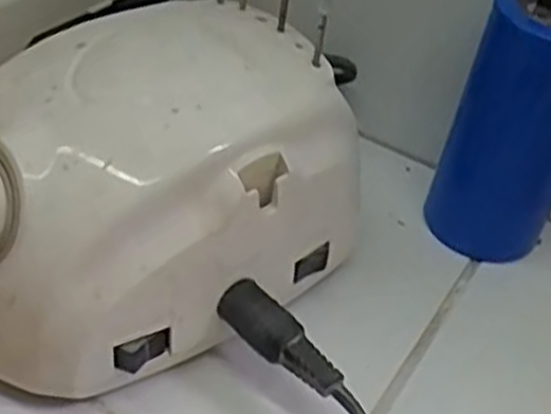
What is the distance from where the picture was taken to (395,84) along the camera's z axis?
1.254 ft

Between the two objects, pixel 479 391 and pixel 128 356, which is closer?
pixel 128 356

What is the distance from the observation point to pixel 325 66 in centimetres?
28.1

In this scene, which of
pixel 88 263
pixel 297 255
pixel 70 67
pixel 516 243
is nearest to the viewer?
pixel 88 263

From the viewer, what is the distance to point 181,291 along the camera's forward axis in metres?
0.24

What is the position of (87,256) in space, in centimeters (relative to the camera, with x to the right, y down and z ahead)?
(-5.2, 1.4, 22.2)

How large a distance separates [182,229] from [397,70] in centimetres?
18.8

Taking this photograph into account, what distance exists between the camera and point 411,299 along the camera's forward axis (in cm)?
33.5

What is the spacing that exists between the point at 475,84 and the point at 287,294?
10.6 centimetres

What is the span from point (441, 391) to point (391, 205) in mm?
92

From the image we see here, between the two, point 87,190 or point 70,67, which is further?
point 70,67

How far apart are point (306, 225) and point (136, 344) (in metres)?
0.07

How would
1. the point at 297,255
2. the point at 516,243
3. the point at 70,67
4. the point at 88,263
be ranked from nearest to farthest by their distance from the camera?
1. the point at 88,263
2. the point at 70,67
3. the point at 297,255
4. the point at 516,243

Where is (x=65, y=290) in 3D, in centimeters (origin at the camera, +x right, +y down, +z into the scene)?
(-5.9, 2.3, 22.4)

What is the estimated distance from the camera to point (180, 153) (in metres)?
0.23

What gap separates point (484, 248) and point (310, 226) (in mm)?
94

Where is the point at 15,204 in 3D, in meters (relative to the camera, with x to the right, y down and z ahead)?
(-0.074, -0.001, 0.228)

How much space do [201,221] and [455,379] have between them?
0.11m

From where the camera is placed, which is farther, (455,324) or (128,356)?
(455,324)

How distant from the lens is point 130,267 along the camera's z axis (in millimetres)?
228

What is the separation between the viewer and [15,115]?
0.24 meters

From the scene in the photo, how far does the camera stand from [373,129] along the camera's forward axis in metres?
0.37

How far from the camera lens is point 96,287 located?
8.86 inches
